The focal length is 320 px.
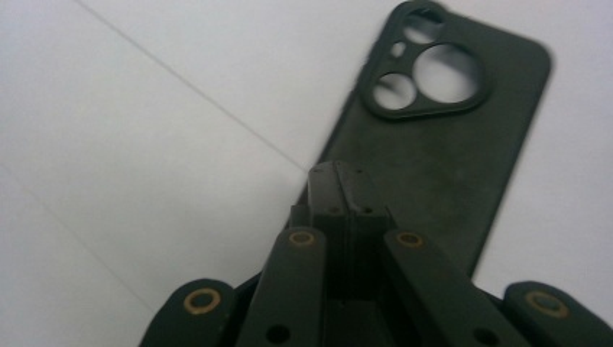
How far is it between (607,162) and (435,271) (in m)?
0.131

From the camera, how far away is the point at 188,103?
159 mm

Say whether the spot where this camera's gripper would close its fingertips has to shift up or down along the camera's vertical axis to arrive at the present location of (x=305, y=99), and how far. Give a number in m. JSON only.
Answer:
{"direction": "up", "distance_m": 0.043}

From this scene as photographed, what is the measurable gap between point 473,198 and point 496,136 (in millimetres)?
29

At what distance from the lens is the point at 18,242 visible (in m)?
0.152

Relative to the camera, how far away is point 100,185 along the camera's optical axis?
154 mm

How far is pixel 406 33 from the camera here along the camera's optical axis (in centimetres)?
15.4

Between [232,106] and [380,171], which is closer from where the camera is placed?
[380,171]

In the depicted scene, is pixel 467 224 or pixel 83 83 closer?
pixel 467 224

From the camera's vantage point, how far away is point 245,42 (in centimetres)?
16.4

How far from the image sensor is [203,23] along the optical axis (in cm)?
16.8

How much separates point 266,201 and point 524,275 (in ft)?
0.372

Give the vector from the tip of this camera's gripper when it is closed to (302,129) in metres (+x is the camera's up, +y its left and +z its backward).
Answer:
(0.027, 0.010, -0.039)

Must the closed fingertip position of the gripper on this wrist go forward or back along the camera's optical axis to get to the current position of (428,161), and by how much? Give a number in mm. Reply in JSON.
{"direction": "forward", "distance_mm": 21}

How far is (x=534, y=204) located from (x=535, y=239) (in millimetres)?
15

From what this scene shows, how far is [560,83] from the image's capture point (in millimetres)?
144

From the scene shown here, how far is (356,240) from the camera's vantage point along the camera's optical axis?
76 millimetres

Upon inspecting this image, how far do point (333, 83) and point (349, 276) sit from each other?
0.342 ft

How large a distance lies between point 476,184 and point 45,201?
0.663 feet

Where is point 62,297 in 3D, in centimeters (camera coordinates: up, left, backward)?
(-5.8, 11.3, -14.5)

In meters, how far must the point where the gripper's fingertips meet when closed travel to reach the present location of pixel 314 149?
0.040

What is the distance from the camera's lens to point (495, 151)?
13.2cm

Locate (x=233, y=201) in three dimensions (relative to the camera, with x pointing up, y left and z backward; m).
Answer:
(-0.013, 0.034, -0.147)

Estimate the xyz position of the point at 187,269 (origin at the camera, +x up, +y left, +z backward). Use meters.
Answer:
(-0.044, 0.054, -0.142)
